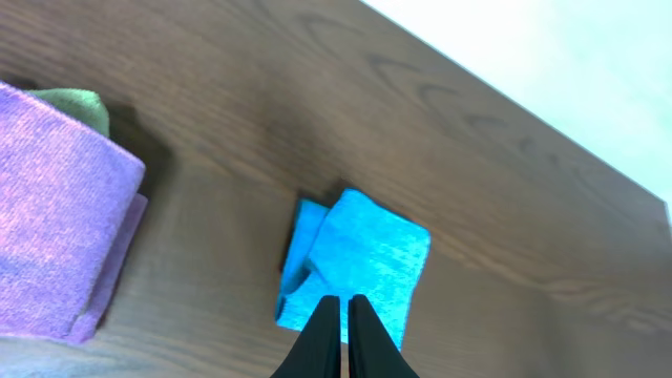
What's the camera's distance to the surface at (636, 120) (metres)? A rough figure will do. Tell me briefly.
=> Roughly 0.65 metres from the viewpoint.
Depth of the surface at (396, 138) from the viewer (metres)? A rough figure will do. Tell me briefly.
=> Roughly 0.48 metres from the viewpoint.
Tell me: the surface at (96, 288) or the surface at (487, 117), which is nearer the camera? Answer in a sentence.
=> The surface at (96, 288) is the nearer one.
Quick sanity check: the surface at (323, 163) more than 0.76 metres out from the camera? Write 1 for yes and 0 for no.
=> 0
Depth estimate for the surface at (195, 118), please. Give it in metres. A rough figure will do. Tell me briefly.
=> Close to 0.35 metres.
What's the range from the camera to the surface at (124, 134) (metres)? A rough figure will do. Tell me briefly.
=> Estimated at 0.32 metres.
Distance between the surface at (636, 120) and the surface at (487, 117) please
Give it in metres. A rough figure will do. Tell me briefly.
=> About 0.32 metres, straight-line.
